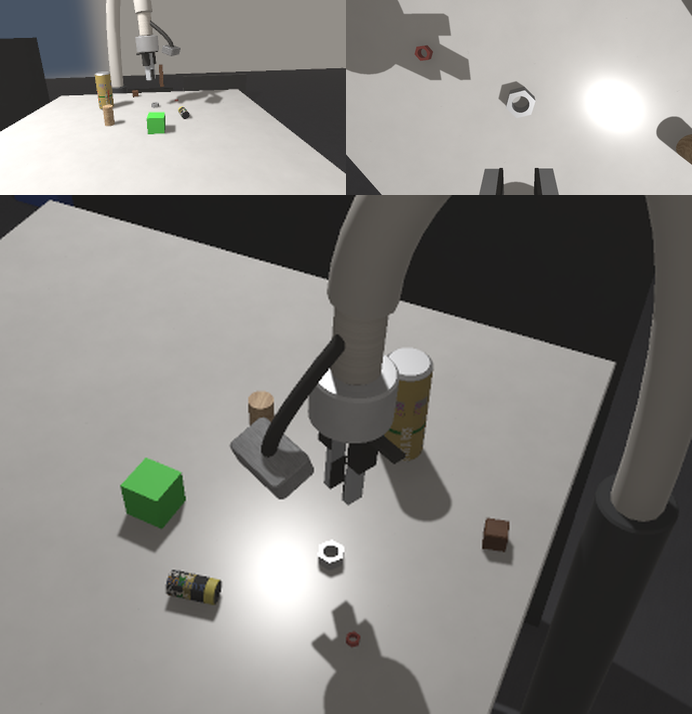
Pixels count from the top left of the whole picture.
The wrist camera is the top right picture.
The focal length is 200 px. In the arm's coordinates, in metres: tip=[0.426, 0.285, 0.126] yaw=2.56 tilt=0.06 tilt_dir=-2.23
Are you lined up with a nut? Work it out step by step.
Nut: pixel (522, 110)
Going straight down, the gripper lands at: (518, 115)
Offset right in the picture: about 0.003 m
Offset up in the picture: about 0.003 m
Picture right, in the arm's axes = (cos(yaw), sin(yaw)) = (cos(2.56), sin(2.56)) = (-0.836, 0.549)
Picture up, in the arm's axes = (-sin(yaw), cos(yaw)) = (-0.549, -0.836)
Move = offset right * picture right + offset up * picture up = 0.003 * (-0.836, 0.549) + 0.003 * (-0.549, -0.836) = (-0.004, -0.001) m
New position = tip + move = (0.426, 0.285) + (-0.004, -0.001) = (0.422, 0.284) m
Length of the move = sqrt((-0.004)^2 + (-0.001)^2) = 0.004 m
Lined up (within 0.02 m)? 0.004 < 0.02, so yes
